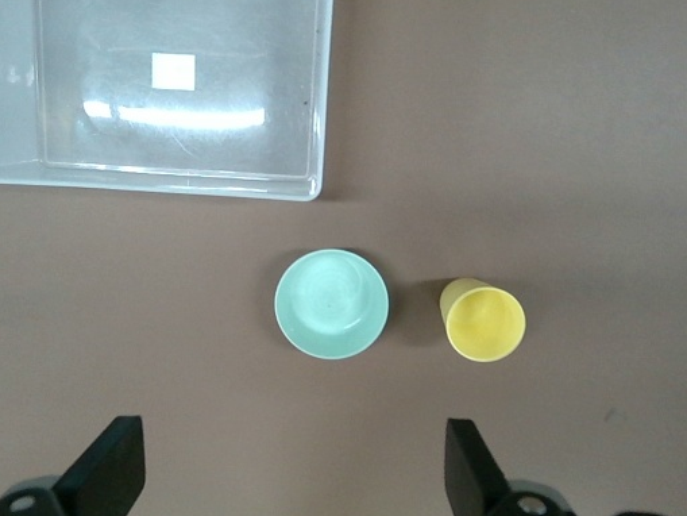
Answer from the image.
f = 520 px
Q1. How far away does the bowl near (332, 303) sit from the point where this was shot in meters? Just the number.
A1. 0.590

Q2. Estimate the distance from the camera to the cup near (485, 320). [meters] Just the number.
A2. 0.581

Q3. How much distance separates the camera from the box near (324, 72) in meters? Just the number.
A3. 0.450

Q4. Is the surface at (231, 115) more remote from the camera than the surface at (296, 495)?
A4. no

